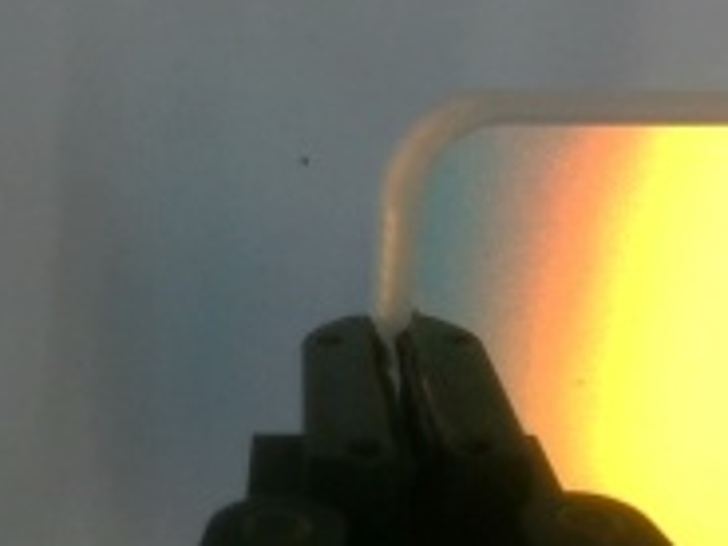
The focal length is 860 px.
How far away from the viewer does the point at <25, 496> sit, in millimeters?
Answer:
That's 138 millimeters.
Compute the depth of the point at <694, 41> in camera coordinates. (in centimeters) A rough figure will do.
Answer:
About 22 centimeters from the camera.
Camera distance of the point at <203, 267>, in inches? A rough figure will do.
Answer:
Somewhere near 6 inches.
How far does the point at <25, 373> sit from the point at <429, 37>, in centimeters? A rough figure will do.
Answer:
Around 10 centimeters.
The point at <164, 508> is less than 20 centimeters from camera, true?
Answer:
Yep.
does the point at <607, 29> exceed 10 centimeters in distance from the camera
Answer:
Yep.
